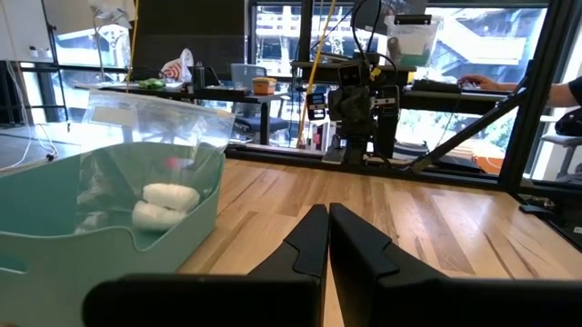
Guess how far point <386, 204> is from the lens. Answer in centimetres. Approx. 51cm.
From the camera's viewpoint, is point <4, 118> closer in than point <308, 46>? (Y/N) N.
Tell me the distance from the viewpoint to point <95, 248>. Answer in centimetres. Approx. 24cm.
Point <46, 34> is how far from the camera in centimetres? Approx. 344cm.
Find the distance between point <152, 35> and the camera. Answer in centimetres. Approx. 335cm.
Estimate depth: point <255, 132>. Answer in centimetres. Approx. 313cm.
